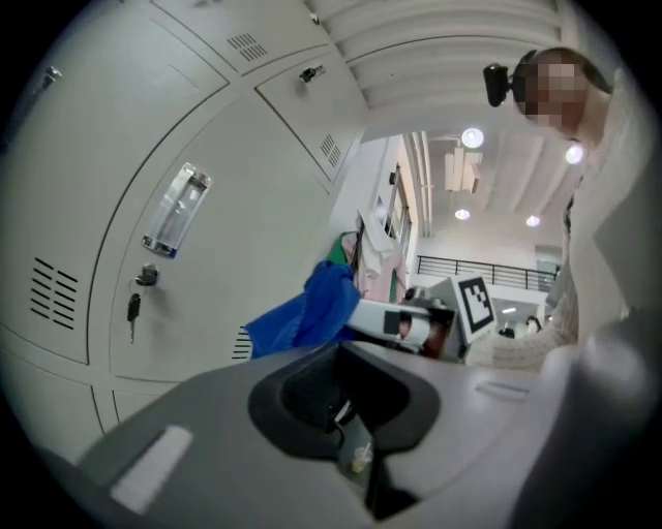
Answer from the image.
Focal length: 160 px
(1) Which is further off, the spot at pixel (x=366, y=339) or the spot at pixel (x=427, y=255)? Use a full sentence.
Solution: Looking at the spot at pixel (x=366, y=339) and the spot at pixel (x=427, y=255), the one further back is the spot at pixel (x=427, y=255).
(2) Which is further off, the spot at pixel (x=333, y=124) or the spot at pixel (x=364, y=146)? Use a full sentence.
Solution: Looking at the spot at pixel (x=333, y=124) and the spot at pixel (x=364, y=146), the one further back is the spot at pixel (x=364, y=146).
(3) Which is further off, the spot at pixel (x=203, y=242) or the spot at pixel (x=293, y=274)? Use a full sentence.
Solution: Looking at the spot at pixel (x=203, y=242) and the spot at pixel (x=293, y=274), the one further back is the spot at pixel (x=293, y=274).
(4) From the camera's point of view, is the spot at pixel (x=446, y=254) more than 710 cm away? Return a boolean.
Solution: False
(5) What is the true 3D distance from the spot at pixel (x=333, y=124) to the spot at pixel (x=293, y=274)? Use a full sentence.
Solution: Going straight from the spot at pixel (x=333, y=124) to the spot at pixel (x=293, y=274) covers 38.9 cm.
